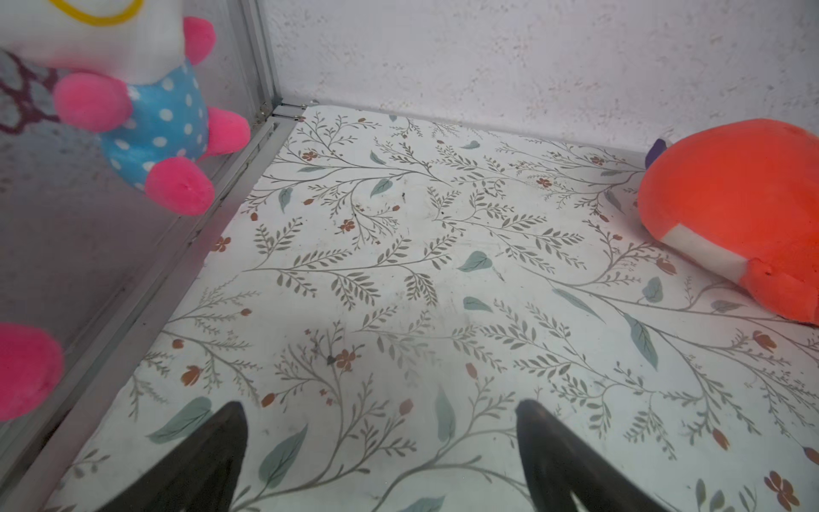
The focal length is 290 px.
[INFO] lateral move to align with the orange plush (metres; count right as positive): 0.233
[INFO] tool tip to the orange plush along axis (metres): 0.131
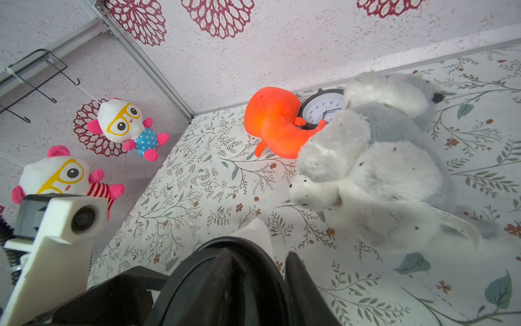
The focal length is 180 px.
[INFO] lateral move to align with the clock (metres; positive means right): 0.135
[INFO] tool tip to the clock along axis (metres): 0.326
